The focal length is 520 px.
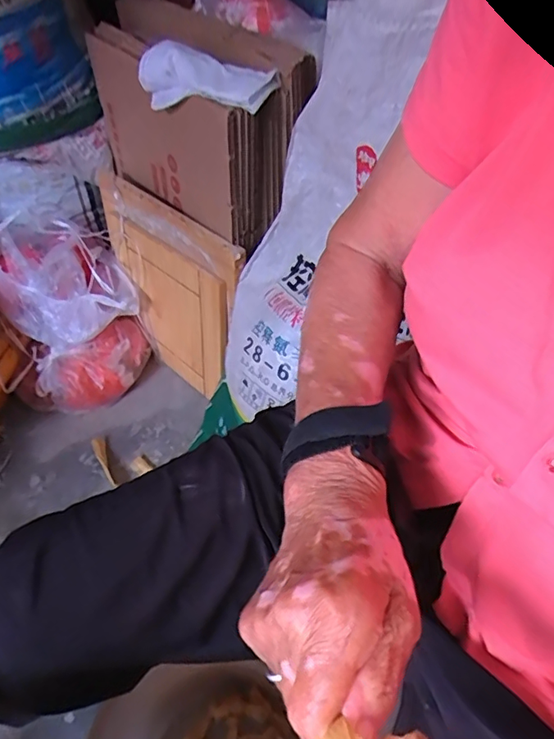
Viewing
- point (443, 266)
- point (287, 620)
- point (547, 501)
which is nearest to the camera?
point (287, 620)

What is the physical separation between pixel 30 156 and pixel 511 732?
1.018 metres

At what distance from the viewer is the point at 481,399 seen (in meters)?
0.279

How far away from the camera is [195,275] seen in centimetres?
84.5

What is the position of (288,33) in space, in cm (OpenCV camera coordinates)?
(1.7, -50.2, 77.0)

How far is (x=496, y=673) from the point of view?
314 mm

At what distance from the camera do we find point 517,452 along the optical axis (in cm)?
26.1

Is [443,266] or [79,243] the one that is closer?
[443,266]

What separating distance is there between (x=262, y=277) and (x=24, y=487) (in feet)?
1.857

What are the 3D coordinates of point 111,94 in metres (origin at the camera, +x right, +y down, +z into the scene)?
(-0.276, -0.460, 0.862)

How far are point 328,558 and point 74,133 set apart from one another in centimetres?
92.3

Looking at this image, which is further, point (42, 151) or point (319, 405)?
point (42, 151)

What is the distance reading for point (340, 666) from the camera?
0.632 ft

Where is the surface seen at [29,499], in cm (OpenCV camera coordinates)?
(-42.9, 22.5, 89.3)

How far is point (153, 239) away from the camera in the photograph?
2.872 ft

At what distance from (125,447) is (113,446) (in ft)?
0.072

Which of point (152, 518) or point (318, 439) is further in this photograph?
point (152, 518)

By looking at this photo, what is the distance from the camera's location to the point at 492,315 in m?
0.272

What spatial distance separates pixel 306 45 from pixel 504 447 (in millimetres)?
706

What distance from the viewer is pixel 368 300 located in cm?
35.2

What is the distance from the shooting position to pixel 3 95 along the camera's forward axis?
804 mm

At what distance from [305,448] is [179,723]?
566 mm

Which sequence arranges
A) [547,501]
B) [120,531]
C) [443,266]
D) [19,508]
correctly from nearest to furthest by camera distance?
[547,501] → [443,266] → [120,531] → [19,508]
